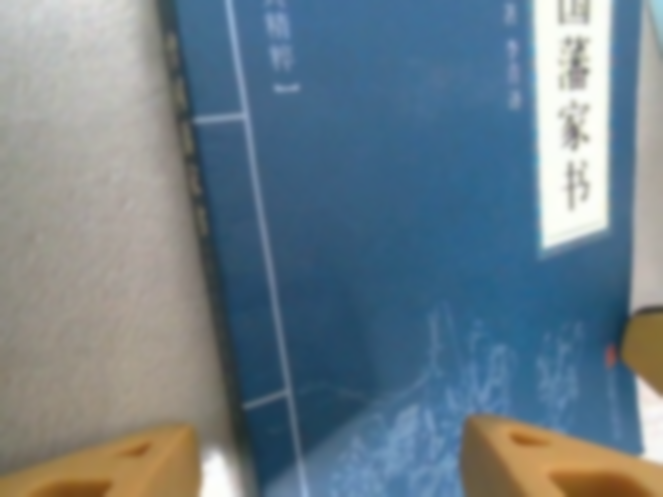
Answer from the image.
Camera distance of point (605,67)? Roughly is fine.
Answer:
141 mm.
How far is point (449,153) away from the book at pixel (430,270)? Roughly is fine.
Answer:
26 mm.
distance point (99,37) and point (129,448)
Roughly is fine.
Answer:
65 mm.
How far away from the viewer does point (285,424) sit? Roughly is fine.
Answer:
98 mm.
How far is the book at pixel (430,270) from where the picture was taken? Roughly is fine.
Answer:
114 mm.
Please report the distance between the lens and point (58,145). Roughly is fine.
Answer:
77 mm.
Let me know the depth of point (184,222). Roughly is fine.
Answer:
89 mm.
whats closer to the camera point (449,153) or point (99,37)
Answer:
Point (99,37).
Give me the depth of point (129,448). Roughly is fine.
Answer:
79 mm.
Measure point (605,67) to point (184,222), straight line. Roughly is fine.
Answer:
122 mm.
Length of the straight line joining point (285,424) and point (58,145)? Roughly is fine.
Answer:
63 mm.
